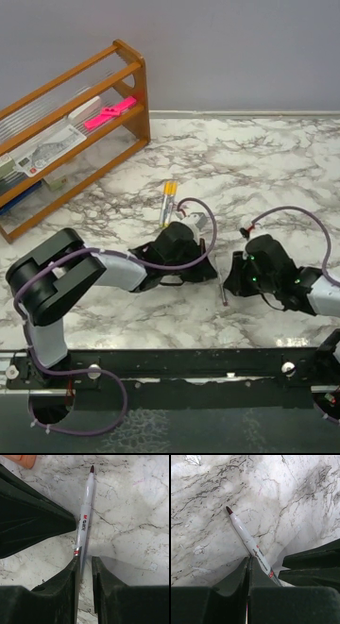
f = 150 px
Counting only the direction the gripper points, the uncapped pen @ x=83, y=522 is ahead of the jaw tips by 2.7cm.
